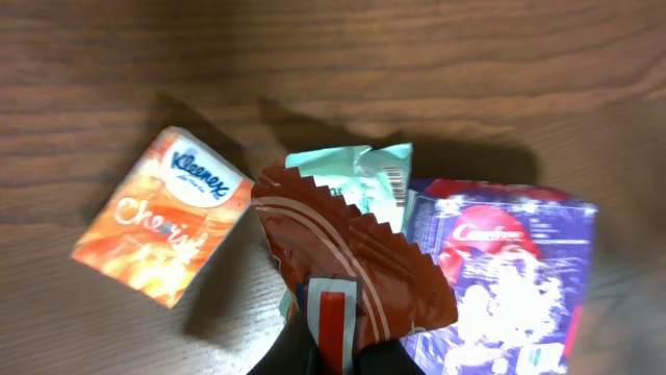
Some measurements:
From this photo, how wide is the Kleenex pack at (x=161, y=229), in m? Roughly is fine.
0.05 m
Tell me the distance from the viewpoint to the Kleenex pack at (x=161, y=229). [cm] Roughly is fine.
16 cm
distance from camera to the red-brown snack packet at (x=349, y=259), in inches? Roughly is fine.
3 in
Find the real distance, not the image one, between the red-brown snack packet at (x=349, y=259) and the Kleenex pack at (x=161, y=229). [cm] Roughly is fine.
11 cm
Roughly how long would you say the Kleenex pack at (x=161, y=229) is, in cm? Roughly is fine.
7 cm
